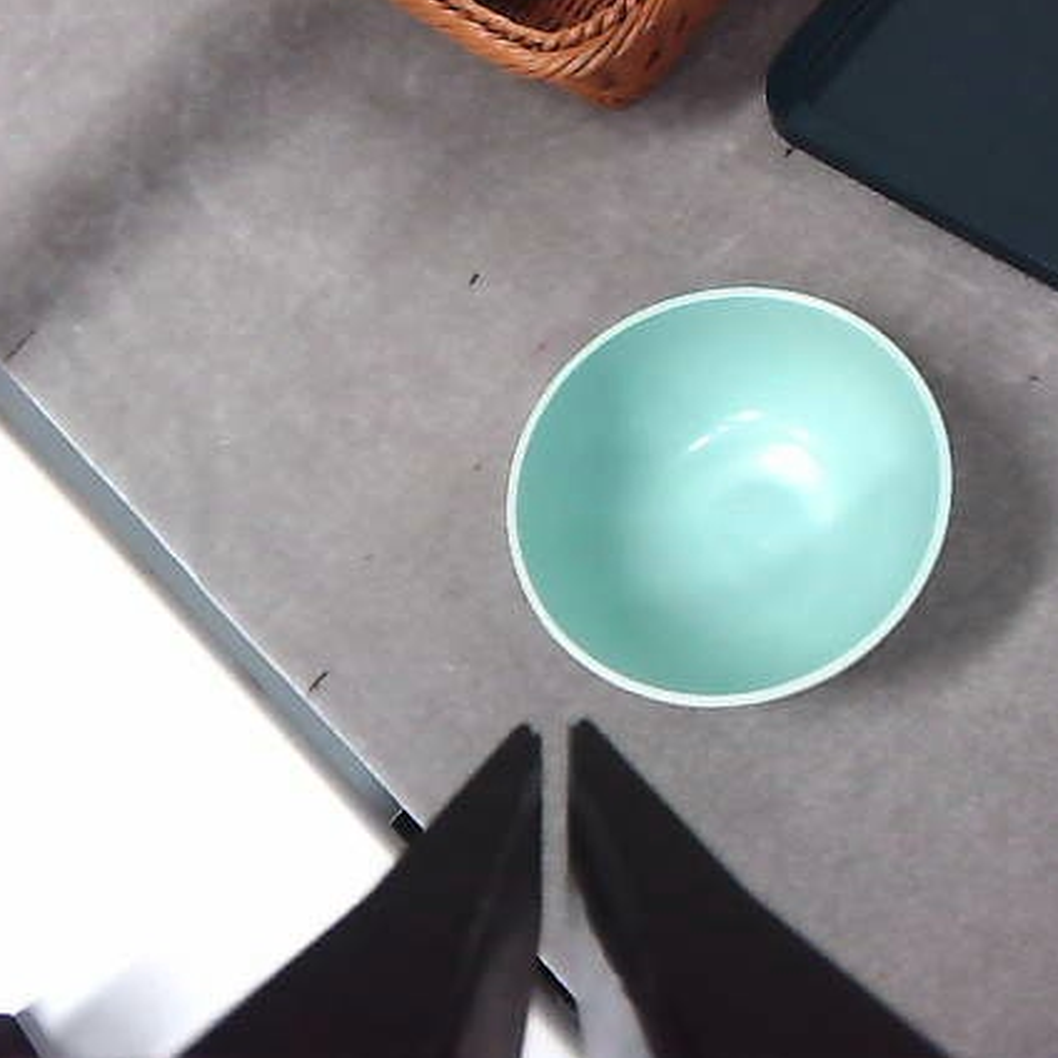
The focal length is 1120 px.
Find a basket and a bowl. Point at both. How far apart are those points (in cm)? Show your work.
Basket: pixel (610, 31), depth ≈ 36.3 cm
Bowl: pixel (732, 480), depth ≈ 35.9 cm
Offset in the image plane ≈ 15.0 cm
Depth offset = 36.3 − 35.9 = 0.4 cm
Total distance = √(offset in the image plane² + depth offset²) = √(15.0² + 0.4²) = 15.0 cm
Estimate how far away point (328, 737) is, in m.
0.380
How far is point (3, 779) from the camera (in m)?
0.413
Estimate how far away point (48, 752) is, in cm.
41.1
